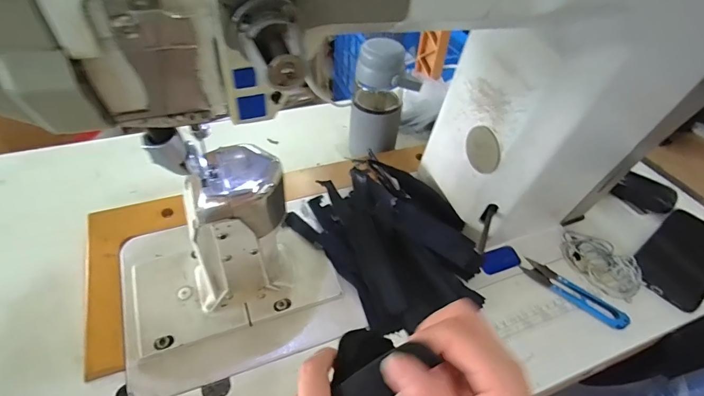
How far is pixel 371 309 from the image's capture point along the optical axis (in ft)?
1.35

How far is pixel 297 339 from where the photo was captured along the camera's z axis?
15.27 inches

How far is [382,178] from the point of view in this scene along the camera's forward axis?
0.50 m

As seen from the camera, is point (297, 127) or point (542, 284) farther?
point (297, 127)

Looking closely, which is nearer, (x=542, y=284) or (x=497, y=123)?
(x=497, y=123)

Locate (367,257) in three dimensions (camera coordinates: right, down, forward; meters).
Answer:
(0.017, 0.065, 0.430)

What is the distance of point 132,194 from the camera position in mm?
519

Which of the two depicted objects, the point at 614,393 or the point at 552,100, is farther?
the point at 614,393

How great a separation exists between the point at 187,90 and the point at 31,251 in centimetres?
42.1

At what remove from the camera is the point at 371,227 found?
0.44 meters

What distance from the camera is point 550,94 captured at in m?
0.30

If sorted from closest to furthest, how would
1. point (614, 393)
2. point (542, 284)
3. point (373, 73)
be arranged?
1. point (542, 284)
2. point (373, 73)
3. point (614, 393)

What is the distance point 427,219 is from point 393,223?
1.58 inches

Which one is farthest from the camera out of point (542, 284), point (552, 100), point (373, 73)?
point (373, 73)

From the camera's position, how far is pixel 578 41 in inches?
11.00

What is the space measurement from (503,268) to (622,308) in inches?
5.15

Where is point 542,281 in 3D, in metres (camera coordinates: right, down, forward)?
(0.222, 0.098, 0.452)

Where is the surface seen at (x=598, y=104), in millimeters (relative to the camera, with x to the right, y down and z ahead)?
(393, -149, 617)

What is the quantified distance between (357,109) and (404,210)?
18.6 centimetres

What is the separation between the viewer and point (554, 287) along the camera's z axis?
17.63 inches

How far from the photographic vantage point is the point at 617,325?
414mm

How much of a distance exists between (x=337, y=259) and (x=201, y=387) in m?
0.18

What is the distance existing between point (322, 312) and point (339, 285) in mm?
34
